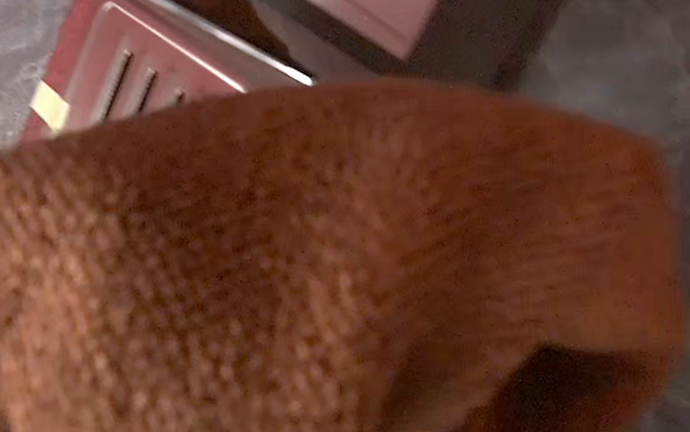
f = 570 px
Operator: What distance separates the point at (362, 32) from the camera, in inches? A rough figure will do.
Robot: 4 in.
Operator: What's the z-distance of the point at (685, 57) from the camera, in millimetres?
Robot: 145 mm.
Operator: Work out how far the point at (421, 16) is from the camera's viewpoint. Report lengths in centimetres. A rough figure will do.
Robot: 12 cm.
